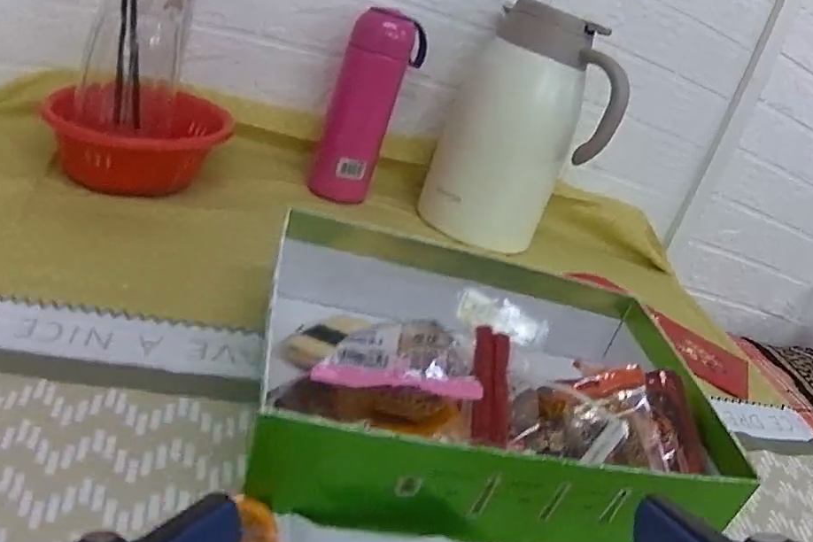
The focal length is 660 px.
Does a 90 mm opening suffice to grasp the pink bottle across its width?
yep
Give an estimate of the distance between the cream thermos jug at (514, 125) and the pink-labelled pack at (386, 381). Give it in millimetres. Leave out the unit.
394
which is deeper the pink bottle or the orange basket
pink bottle
